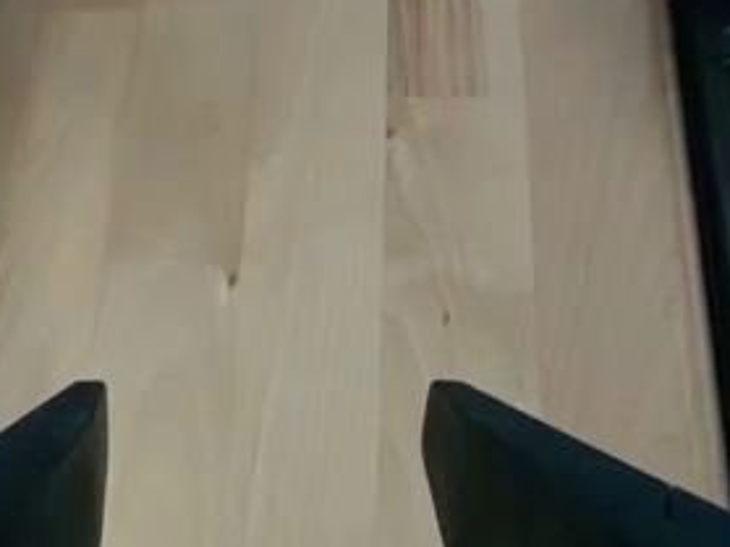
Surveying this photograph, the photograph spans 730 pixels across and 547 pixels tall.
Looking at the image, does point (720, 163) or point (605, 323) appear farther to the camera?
point (720, 163)

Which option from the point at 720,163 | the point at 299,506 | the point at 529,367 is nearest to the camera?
the point at 299,506

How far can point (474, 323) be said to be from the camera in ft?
0.930

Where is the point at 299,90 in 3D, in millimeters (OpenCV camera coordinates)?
(-25, -68, 315)

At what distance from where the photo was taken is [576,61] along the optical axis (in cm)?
32.4

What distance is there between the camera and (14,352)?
10.69 inches

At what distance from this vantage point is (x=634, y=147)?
1.022 ft

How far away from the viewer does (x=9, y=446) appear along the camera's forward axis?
0.261 ft

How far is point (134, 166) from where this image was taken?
301 millimetres

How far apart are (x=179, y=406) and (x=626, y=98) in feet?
0.617

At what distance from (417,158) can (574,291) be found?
0.225 ft

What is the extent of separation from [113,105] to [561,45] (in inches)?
6.49

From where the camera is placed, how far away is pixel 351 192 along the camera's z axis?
30.0cm

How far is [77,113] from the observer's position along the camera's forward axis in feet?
1.011

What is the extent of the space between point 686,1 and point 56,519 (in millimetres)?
312

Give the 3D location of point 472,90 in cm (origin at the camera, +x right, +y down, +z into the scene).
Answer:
(3.6, -6.5, 31.8)

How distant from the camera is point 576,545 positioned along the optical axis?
0.075 meters

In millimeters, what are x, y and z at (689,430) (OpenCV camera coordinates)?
(93, 47, 275)

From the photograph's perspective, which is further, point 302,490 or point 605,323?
point 605,323

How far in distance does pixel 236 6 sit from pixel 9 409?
0.580 ft

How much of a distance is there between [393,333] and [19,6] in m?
0.202

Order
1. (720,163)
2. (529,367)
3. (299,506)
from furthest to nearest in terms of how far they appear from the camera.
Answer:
(720,163) → (529,367) → (299,506)

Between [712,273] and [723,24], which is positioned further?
[723,24]
